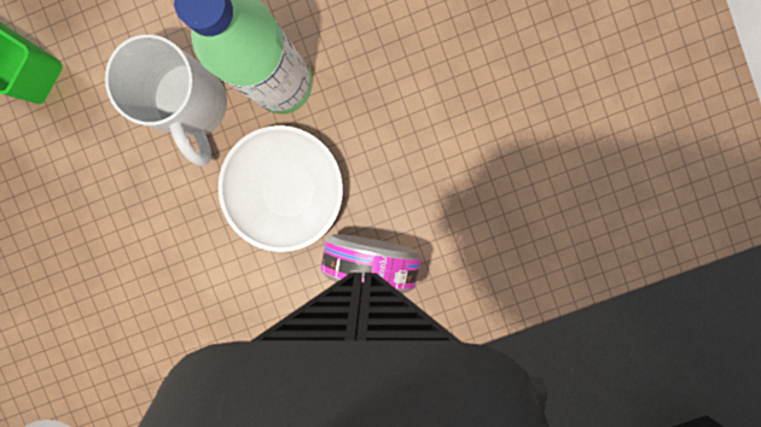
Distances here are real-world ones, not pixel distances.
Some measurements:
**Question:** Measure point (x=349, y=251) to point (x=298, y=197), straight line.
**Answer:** 10.8 cm

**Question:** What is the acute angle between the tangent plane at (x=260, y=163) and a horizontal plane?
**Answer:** 26 degrees

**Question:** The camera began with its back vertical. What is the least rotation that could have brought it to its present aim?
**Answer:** 87 degrees

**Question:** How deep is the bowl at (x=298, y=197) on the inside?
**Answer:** 2.8 cm

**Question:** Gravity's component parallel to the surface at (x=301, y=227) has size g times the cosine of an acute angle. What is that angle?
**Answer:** 61 degrees

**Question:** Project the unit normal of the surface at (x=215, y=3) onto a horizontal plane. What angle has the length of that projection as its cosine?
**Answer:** 90 degrees

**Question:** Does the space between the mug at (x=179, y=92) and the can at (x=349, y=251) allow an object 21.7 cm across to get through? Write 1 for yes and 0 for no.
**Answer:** 0

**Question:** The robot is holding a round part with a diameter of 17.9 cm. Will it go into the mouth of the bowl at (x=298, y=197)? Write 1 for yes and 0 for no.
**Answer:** 0

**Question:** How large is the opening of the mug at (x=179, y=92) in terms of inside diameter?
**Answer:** 6.7 cm

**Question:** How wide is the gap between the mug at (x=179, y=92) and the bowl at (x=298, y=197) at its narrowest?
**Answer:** 1.2 cm

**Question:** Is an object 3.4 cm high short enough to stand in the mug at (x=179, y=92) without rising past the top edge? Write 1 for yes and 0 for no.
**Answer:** 1

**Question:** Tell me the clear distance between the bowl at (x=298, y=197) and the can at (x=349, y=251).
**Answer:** 0.7 cm

